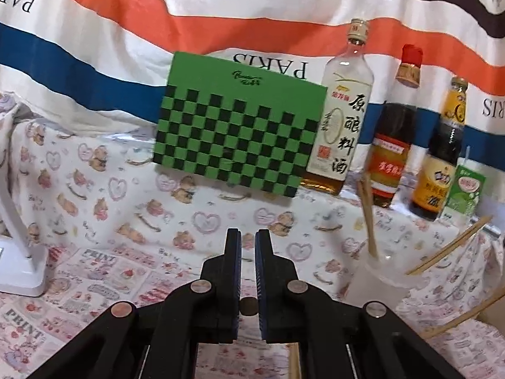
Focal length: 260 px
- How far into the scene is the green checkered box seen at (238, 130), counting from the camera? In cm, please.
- approximately 27.2 centimetres
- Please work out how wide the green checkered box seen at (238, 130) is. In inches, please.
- approximately 6.9 inches
